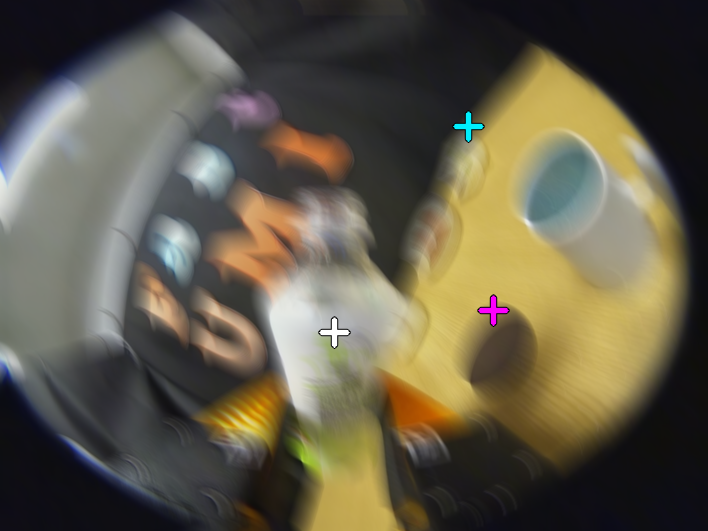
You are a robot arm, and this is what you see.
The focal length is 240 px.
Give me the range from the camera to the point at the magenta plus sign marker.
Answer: around 9 inches
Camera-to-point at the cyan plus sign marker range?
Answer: around 29 inches
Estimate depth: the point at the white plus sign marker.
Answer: around 3 inches
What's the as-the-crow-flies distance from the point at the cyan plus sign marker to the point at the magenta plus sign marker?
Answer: around 37 inches
